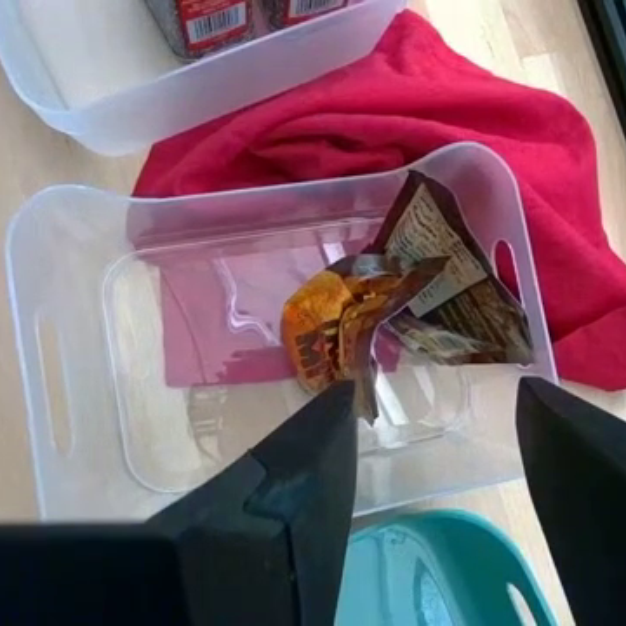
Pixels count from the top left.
As seen in the frame, should the red cloth at (399, 122) be carried up or down to reach the brown-amber packet at (348, 322)? Answer: down
Does the brown-amber packet at (348, 322) lie to the left of the gripper? Reply YES or NO. Answer: YES
Hey, if I nudge the gripper 30 cm forward, are the fingertips going to end up past the red cloth at (399, 122)? Reply YES or NO. Answer: YES
If we drive the gripper forward 25 cm, do the fingertips go past the point where they'd be even with the brown-amber packet at (348, 322)? Reply YES or NO. Answer: YES
